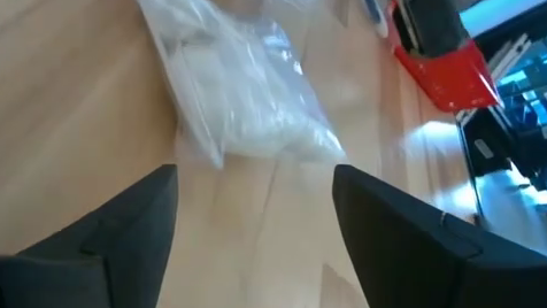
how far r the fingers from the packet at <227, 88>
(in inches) 2.1 inches
